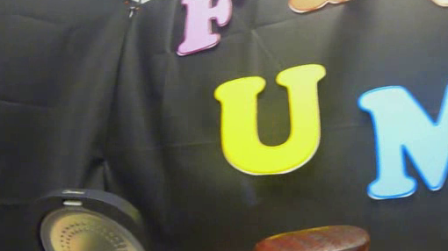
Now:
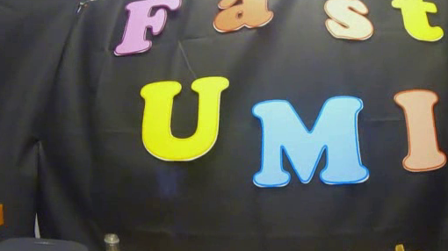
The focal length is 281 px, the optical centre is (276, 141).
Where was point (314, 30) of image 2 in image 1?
[412, 0]
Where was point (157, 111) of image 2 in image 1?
[239, 115]
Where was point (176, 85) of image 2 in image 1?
[257, 81]
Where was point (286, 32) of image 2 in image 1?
[381, 5]
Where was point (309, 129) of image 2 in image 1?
[434, 120]
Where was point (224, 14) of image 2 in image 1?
out of view
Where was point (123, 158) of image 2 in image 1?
[203, 176]
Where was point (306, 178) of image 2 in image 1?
[435, 184]
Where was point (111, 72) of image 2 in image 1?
[177, 75]
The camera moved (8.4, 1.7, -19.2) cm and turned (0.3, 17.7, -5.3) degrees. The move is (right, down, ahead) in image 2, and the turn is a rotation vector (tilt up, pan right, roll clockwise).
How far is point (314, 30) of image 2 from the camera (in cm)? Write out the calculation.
Same point in image 1: (412, 0)
Lens distortion: too large to triangulate
Depth by eye ≈ 96.2 cm
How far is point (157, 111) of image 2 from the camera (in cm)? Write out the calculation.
Same point in image 1: (239, 115)
Lens distortion: too large to triangulate
Depth by eye ≈ 91.8 cm
